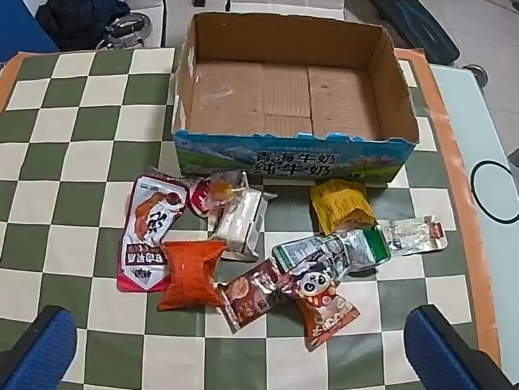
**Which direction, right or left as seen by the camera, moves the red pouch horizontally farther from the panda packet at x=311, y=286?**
left

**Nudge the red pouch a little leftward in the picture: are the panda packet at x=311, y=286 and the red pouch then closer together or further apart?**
further apart

